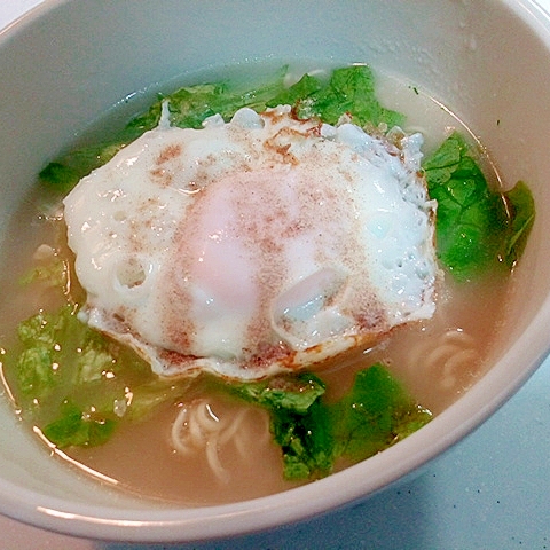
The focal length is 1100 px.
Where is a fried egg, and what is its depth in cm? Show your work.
Location: (253, 243)
Opposite edges: (75, 253), (432, 229)
Size in pixels = √((432 - 75)² + (253 - 229)²) = 358 px
Physical size ≈ 9.5 cm
Depth = focal length × physical size / size in pixels = 1100 × 9.5 / 358 = 29.2 cm
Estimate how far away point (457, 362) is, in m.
0.282
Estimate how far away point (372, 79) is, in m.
0.338
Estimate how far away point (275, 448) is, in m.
0.278
